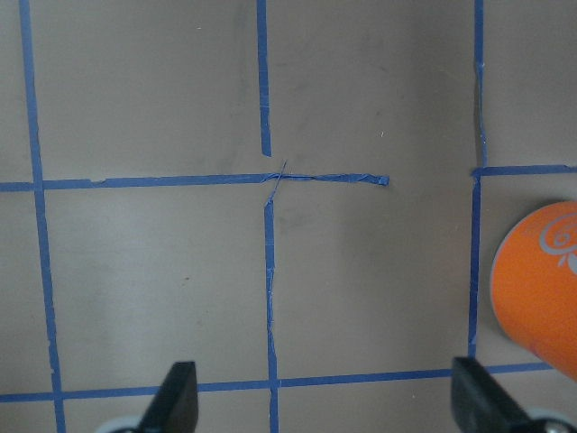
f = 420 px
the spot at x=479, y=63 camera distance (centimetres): 45.8
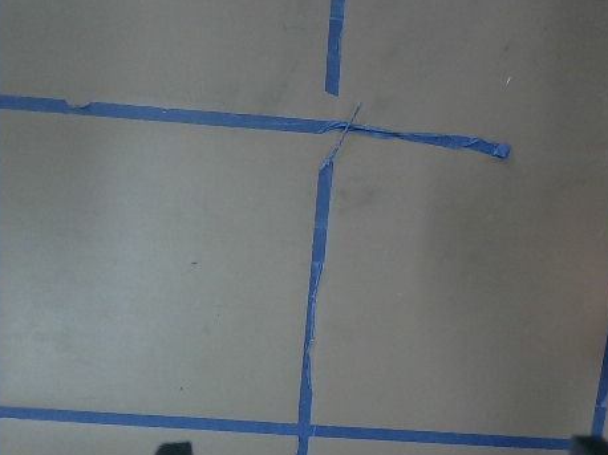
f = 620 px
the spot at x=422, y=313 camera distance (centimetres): 47.2
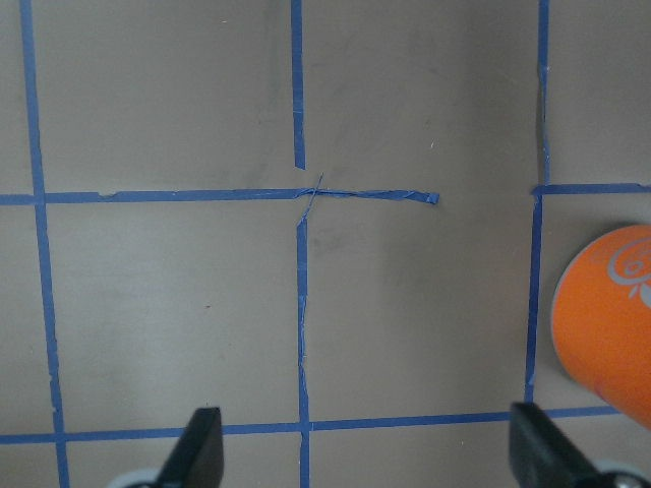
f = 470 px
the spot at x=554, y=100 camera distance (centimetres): 45.9
